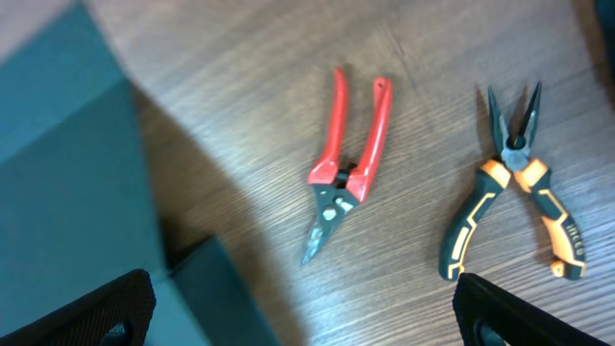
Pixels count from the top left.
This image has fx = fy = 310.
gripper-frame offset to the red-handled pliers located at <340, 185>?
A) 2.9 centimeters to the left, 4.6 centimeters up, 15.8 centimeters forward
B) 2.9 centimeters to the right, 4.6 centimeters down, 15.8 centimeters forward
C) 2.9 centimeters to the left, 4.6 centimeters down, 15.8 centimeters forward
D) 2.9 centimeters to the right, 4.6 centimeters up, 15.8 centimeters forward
B)
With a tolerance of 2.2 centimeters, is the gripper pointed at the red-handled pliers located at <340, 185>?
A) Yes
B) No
B)
